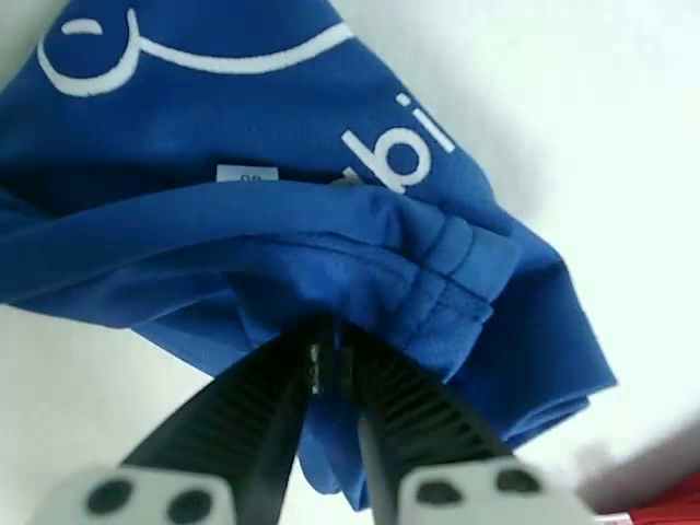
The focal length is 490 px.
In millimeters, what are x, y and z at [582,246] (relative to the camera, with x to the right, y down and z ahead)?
(69, -5, 155)

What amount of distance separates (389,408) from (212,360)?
0.254 ft

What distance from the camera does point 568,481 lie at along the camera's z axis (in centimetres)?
19.8

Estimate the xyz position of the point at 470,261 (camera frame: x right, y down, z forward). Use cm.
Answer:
(2.7, 0.0, 11.9)

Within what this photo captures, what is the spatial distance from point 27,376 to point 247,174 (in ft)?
0.411

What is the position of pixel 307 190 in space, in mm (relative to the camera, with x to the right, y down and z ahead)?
(-12, -17, 115)

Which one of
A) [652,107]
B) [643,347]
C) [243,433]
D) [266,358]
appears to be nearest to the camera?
[243,433]

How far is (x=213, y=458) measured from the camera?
3.26 inches

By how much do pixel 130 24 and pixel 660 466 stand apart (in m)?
0.233

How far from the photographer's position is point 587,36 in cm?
12.9

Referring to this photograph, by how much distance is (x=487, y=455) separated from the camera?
8.4 centimetres

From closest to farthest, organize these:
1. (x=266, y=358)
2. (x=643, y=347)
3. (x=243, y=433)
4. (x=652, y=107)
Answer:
(x=243, y=433) < (x=266, y=358) < (x=652, y=107) < (x=643, y=347)

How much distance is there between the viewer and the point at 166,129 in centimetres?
12.3

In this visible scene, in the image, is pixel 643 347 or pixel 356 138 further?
pixel 643 347

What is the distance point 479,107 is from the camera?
137 mm

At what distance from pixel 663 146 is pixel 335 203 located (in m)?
0.097

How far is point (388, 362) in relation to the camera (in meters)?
0.111

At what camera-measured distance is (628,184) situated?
14.6 cm

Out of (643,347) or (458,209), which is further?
(643,347)

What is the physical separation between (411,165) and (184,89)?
6.0 centimetres

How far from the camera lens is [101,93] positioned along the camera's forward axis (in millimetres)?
120

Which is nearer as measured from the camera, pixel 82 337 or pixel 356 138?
pixel 356 138

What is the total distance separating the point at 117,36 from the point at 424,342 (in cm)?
10.5
